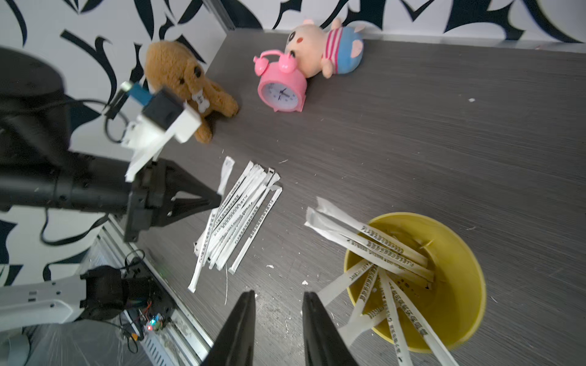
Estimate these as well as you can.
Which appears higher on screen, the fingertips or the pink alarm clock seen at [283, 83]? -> the pink alarm clock seen at [283, 83]
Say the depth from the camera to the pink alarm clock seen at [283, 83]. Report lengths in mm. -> 413mm
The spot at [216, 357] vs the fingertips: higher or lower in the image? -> lower
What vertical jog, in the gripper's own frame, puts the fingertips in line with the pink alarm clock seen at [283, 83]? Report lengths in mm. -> up: 74mm
